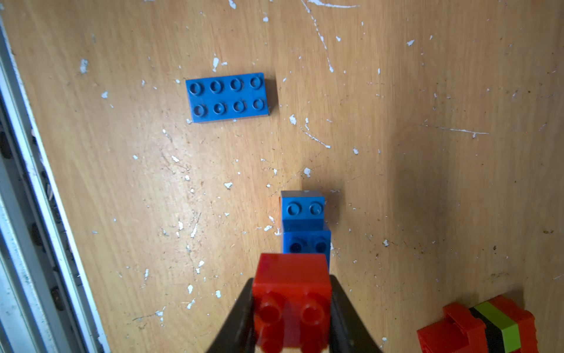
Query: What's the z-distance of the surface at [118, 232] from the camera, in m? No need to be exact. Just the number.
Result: 0.19
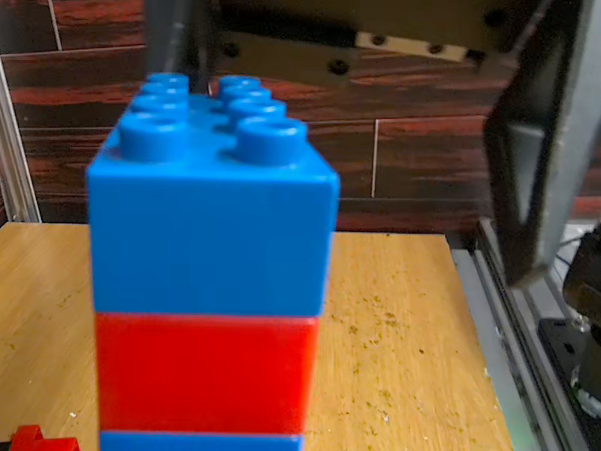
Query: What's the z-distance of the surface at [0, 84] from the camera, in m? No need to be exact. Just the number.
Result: 0.71
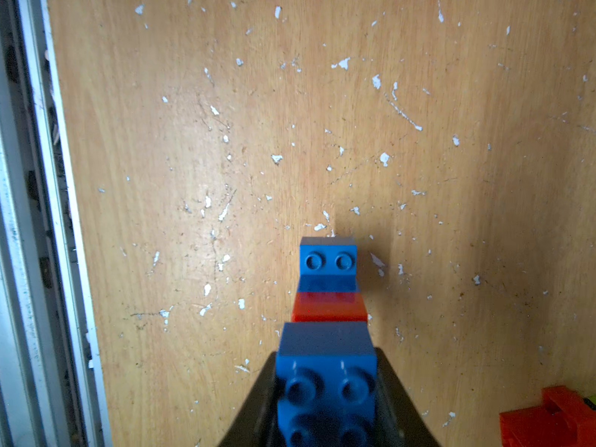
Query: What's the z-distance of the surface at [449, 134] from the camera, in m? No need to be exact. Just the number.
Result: 0.17
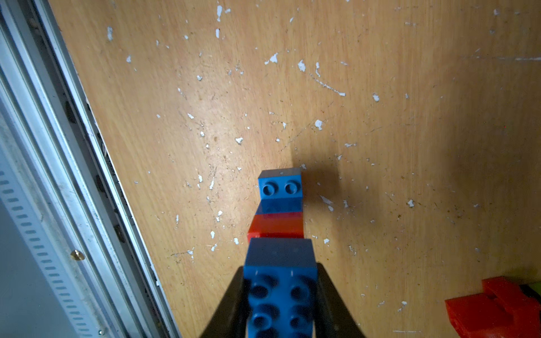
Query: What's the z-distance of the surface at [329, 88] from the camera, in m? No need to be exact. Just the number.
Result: 0.17
